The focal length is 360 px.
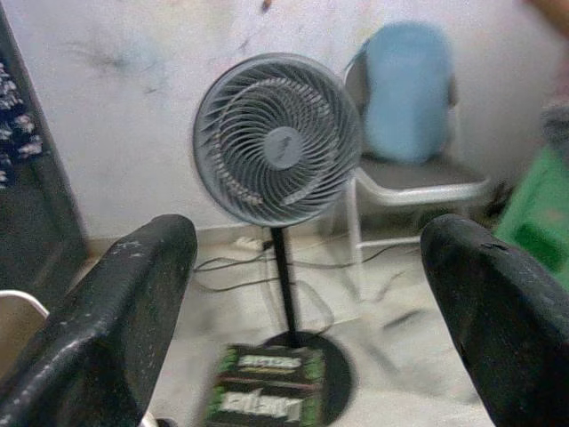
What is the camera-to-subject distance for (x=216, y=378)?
796mm

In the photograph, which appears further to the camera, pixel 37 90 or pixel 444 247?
pixel 37 90

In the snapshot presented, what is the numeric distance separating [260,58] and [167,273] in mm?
490

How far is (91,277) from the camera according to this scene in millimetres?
64

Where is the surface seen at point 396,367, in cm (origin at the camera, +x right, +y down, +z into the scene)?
(28.7, 40.3, 93.8)

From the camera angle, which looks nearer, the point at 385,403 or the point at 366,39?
the point at 385,403

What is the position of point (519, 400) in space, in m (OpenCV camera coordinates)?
(0.041, 0.033, 0.062)

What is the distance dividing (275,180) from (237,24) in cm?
76.5

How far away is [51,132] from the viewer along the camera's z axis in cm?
114.1

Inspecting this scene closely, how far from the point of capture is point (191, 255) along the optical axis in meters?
0.098

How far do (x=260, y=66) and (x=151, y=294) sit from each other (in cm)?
49.2

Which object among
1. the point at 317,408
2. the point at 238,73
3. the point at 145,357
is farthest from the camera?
the point at 317,408

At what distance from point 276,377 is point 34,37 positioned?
1.121 metres

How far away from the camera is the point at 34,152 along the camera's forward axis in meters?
0.906

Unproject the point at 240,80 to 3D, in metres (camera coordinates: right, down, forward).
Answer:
(-0.064, -0.185, 0.504)

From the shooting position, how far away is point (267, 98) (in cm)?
52.2

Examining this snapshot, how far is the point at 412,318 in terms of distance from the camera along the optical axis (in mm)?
1084

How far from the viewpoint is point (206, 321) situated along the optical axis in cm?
108.4

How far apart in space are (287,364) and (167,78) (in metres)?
0.910

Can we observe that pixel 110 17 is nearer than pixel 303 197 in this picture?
No

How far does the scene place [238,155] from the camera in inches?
21.07

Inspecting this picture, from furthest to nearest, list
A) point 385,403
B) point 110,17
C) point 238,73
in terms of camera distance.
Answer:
point 110,17, point 385,403, point 238,73

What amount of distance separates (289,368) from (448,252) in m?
0.784
